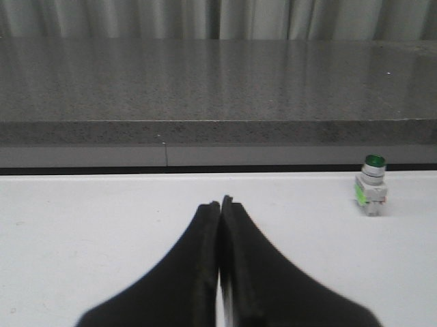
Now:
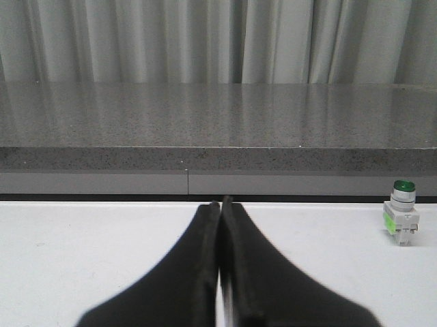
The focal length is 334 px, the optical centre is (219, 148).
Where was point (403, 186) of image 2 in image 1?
[374, 161]
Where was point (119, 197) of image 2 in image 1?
[97, 169]
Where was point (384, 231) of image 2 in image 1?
[354, 201]
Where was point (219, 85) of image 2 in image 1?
[195, 42]
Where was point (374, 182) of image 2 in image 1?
[347, 152]
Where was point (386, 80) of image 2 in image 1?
[366, 35]
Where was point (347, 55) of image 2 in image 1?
[328, 9]
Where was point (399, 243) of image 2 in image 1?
[368, 214]
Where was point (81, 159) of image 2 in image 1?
[54, 134]
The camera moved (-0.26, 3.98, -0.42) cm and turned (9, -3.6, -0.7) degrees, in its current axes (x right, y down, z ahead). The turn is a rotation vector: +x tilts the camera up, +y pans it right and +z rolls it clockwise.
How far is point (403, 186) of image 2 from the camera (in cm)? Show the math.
Same point in image 1: (374, 161)
Lens distortion: small
With the camera's turn undone = (374, 161) rotated by (-9, 3.6, 0.7) degrees = (403, 218)
Parallax in y = 218 - 186 = 32 px
Pixels from centre = 218 - 148 = 70 px
Depth = (focal length * move down - pixels from centre * move ahead) / parallax = (334 * 3.98 - 70 * (-0.42)) / 32 = (1329.32 - (-29.4)) / 32 = 1358.72 / 32 = 42.5 cm
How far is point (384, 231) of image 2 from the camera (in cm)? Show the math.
Same point in image 1: (354, 201)
Lens distortion: small
With the camera's turn undone = (354, 201) rotated by (-9, 3.6, 0.7) degrees = (384, 261)
Parallax in y = 261 - 231 = 30 px
Pixels from centre = 261 - 148 = 113 px
Depth = (focal length * move down - pixels from centre * move ahead) / parallax = (334 * 3.98 - 113 * (-0.42)) / 30 = (1329.32 - (-47.46)) / 30 = 1376.78 / 30 = 45.9 cm
